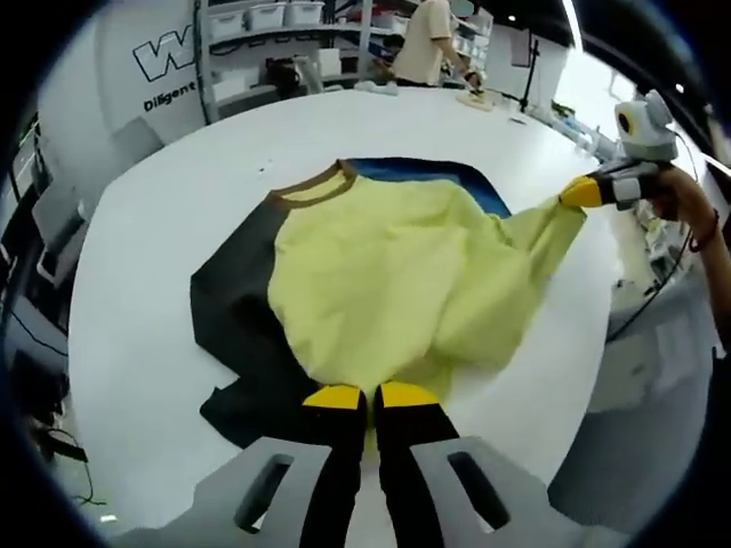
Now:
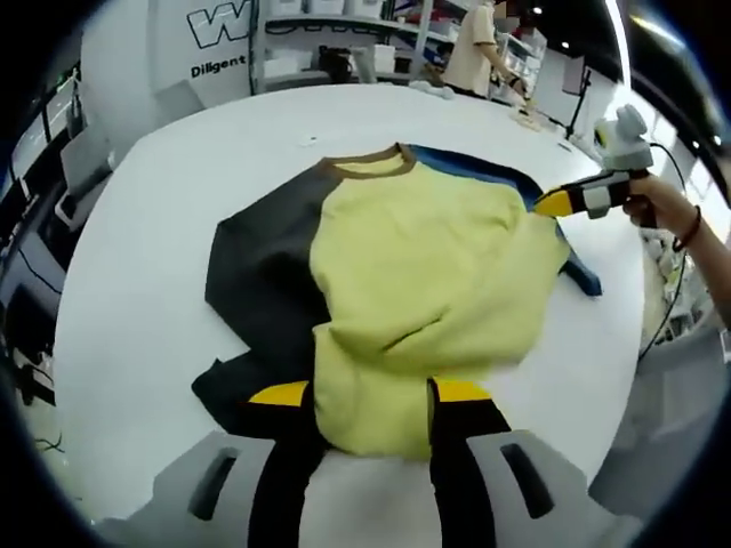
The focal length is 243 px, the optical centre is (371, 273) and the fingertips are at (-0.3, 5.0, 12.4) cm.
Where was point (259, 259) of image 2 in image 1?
[230, 302]
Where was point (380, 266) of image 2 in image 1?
[329, 288]
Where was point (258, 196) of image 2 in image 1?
[221, 241]
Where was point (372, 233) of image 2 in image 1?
[319, 259]
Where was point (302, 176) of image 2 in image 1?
[254, 213]
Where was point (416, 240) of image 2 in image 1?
[358, 257]
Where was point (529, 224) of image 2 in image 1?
[470, 218]
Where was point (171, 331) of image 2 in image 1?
[174, 372]
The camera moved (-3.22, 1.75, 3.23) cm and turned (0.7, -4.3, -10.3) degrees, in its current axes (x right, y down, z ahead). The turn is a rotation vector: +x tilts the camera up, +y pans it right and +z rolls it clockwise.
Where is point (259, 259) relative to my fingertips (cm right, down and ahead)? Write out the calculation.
In image 1: (230, 302)
Lens distortion: significant, but it mostly cancels in the depth
Without the rotation = (230, 302) rotated by (-0.7, 4.3, 10.3) degrees = (250, 281)
Parallax in y = 281 - 259 = 22 px
Pixels from centre = 281 - 273 = 8 px
Depth = (focal length * move down - pixels from centre * move ahead) / parallax = (243 * 1.75 - 8 * 3.23) / 22 = (425.25 - 25.84) / 22 = 399.41 / 22 = 18.2 cm
Right of the camera ~ -9.0 cm
Down from the camera ~ -1.1 cm
Offset = (right, down, depth) - fingertips = (-9.0, -1.1, 18.2) - (-0.3, 5.0, 12.4) = (-8.7, -6.1, 5.8) cm
Would closing now pinch that exact spot? no
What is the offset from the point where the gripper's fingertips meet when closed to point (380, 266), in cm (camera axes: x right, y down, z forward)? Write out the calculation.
In image 1: (329, 288)
Lens distortion: small
Without the rotation = (329, 288) rotated by (-0.7, 4.3, 10.3) degrees = (345, 285)
Parallax in x = 345 - 380 = -35 px
Pixels from centre = 345 - 371 = -26 px
Depth = (focal length * move right - pixels from centre * move ahead) / parallax = (243 * (-3.22) - (-26) * 3.23) / (-35) = (-782.46 - (-83.98)) / (-35) = -698.48 / (-35) = 20.0 cm
Right of the camera = (x - centre x) * depth / focal length = (380 - 371) * 20.0 / 243 = 0.7 cm
Down from the camera = (y - centre y) * depth / focal length = (266 - 273) * 20.0 / 243 = -0.6 cm
Offset = (right, down, depth) - fingertips = (0.7, -0.6, 20.0) - (-0.3, 5.0, 12.4) = (1.0, -5.6, 7.6) cm
Would closing now pinch that exact spot? no
